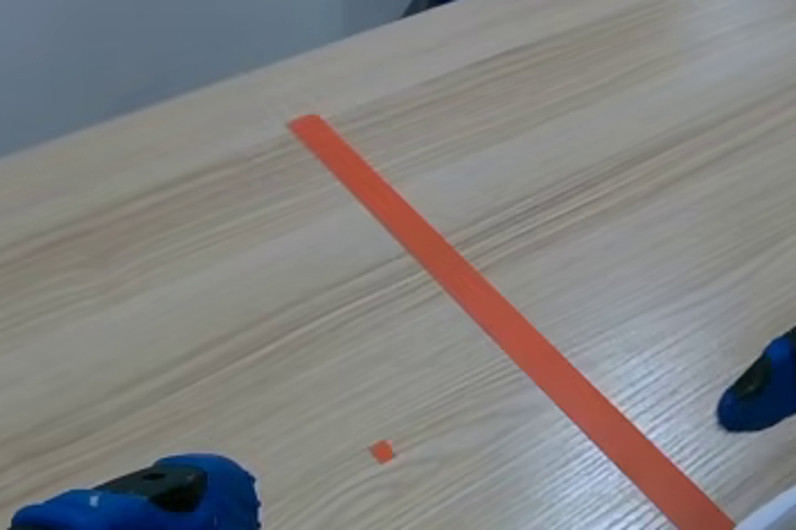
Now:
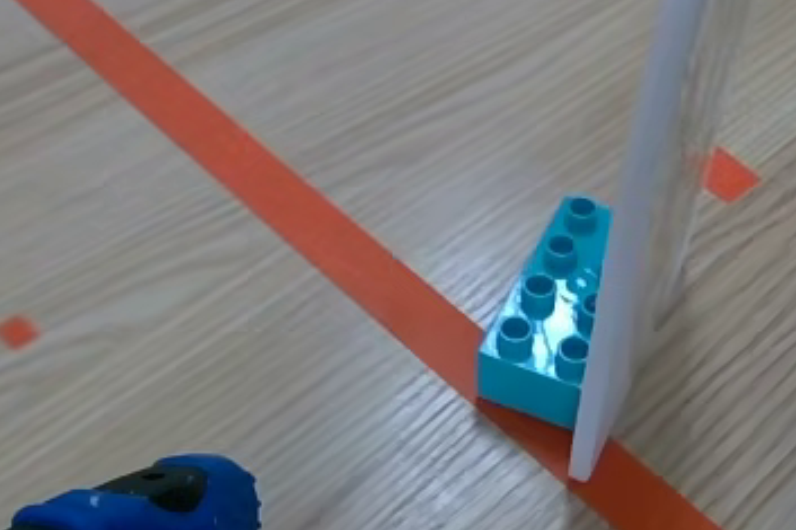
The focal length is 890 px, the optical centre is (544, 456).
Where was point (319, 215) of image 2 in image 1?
[577, 385]
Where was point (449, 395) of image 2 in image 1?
[661, 520]
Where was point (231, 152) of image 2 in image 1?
[518, 336]
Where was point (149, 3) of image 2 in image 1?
[465, 224]
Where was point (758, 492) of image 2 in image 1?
out of view
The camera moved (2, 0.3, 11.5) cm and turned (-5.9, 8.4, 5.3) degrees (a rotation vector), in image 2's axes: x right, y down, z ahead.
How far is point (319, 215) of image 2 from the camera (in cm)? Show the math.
Same point in image 1: (577, 385)
Lens distortion: small
Without the rotation = (577, 385) rotated by (5.9, -8.4, -5.3) degrees = (435, 294)
Disparity in x = 435 - 319 = 116 px
Pixels from centre = 435 - 544 = -109 px
Depth = (focal length × move right - pixels from centre × move ahead) / disparity = (890 × 2 - (-109) × 11.5) / 116 = (1780 - (-1253.5)) / 116 = 3033.5 / 116 = 26.2 cm
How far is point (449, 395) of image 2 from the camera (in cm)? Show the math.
Same point in image 1: (661, 520)
Lens distortion: small
Without the rotation = (661, 520) rotated by (5.9, -8.4, -5.3) degrees = (531, 423)
Disparity in x = 531 - 449 = 82 px
Pixels from centre = 531 - 544 = -13 px
Depth = (focal length × move right - pixels from centre × move ahead) / disparity = (890 × 2 - (-13) × 11.5) / 82 = (1780 - (-149.5)) / 82 = 1929.5 / 82 = 23.5 cm
